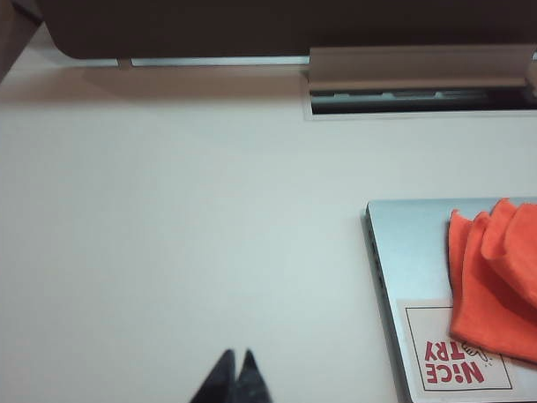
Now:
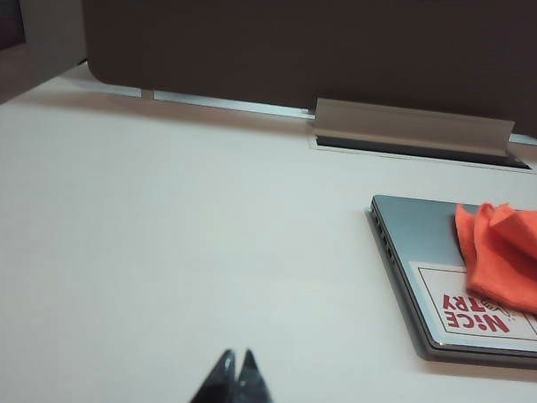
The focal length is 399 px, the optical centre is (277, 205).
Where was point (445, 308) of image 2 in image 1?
[427, 359]
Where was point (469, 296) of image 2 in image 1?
[451, 340]
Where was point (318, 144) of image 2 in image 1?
[314, 112]
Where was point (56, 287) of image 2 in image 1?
[83, 370]
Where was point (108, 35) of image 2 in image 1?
[65, 8]
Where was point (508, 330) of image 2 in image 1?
[483, 379]
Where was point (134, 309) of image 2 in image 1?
[151, 387]
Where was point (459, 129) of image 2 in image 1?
[473, 61]
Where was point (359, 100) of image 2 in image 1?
[357, 41]
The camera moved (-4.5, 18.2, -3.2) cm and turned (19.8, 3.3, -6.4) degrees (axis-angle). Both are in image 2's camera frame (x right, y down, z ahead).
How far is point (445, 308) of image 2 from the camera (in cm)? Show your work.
Match in image 1: (427, 359)
Lens distortion: small
Corrected for the turn = (427, 359) rotated by (-19.8, -3.3, 6.4) degrees = (403, 564)
Shift in y = 564 - 308 = 256 px
Pixels from centre = 564 - 205 = 359 px
Depth = (focal length · move down - pixels from centre · move ahead) / shift = (399 · 18.2 - 359 · (-3.2)) / 256 = (7261.8 - (-1148.8)) / 256 = 8410.6 / 256 = 32.9 cm
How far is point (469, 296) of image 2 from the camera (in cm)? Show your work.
Match in image 1: (451, 340)
Lens distortion: small
Corrected for the turn = (451, 340) rotated by (-19.8, -3.3, 6.4) degrees = (431, 539)
Shift in y = 539 - 296 = 243 px
Pixels from centre = 539 - 205 = 334 px
Depth = (focal length · move down - pixels from centre · move ahead) / shift = (399 · 18.2 - 334 · (-3.2)) / 243 = (7261.8 - (-1068.8)) / 243 = 8330.6 / 243 = 34.3 cm
